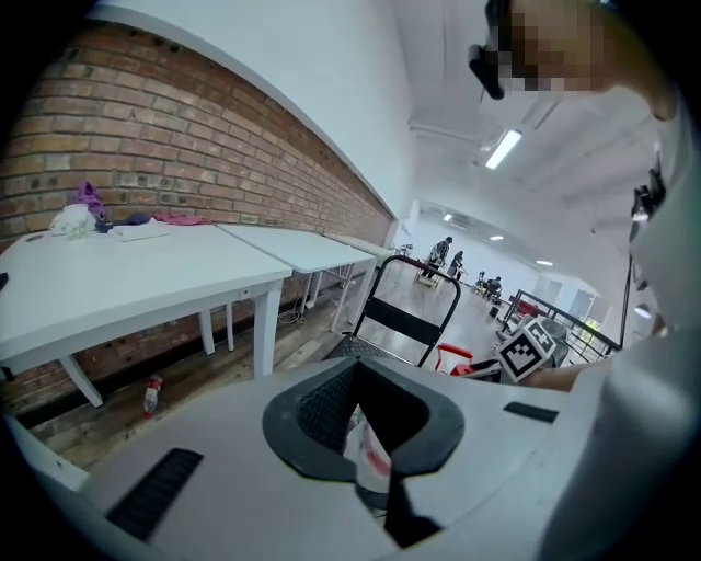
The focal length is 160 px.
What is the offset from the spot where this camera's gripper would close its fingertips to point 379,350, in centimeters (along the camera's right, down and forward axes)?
(17.7, 45.2, 98.0)

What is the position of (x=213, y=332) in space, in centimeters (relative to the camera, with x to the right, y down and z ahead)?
(-85.9, 33.7, 81.0)

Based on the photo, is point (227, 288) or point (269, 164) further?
point (269, 164)

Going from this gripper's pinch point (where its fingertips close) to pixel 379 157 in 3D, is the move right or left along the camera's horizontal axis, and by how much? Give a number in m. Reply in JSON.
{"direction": "right", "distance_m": 0.285}

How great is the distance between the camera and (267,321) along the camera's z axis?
1.429 feet

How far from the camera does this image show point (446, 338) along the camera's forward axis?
1.886 meters

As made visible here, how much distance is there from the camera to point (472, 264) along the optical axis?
14.929ft

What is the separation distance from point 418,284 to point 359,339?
3.604 metres

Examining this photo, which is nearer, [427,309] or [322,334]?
[322,334]

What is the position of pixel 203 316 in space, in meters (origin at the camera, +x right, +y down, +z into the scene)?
(-0.765, 0.197, 0.663)

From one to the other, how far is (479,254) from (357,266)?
165.23 inches

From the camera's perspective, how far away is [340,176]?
137.3 centimetres

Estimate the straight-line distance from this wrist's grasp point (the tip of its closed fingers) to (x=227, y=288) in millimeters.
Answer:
288

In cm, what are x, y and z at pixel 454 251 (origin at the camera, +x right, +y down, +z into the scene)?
(322.1, -83.9, 477.1)

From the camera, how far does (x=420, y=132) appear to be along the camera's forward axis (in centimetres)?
204.8

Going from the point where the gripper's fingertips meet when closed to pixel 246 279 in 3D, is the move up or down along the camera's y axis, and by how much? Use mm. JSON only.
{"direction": "up", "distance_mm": 49}

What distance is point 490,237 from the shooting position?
4168 millimetres

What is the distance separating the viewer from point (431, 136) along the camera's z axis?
7.780ft

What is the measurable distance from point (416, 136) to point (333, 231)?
9.022 feet

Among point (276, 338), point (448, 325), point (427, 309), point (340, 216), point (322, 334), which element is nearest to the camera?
point (276, 338)

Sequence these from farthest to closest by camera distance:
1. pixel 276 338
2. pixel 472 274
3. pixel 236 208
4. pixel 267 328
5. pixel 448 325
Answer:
pixel 472 274, pixel 448 325, pixel 276 338, pixel 236 208, pixel 267 328

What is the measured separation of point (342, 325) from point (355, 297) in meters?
0.736

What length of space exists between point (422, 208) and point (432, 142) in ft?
8.263

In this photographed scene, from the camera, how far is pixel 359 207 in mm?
2014

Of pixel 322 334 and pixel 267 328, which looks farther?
pixel 322 334

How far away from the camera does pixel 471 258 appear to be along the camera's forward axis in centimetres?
454.3

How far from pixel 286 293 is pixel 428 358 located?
1450 millimetres
